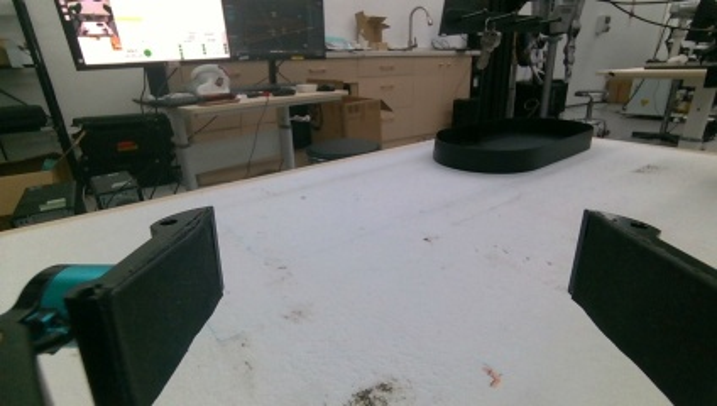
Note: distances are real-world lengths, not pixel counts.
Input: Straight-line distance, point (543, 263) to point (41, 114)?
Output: 9.3 feet
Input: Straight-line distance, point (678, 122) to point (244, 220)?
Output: 15.1 feet
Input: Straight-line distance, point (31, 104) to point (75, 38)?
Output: 5.0 feet
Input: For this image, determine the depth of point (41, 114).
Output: 7.1 feet
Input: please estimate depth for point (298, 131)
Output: 8.0 feet
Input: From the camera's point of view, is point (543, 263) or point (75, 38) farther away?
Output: point (75, 38)
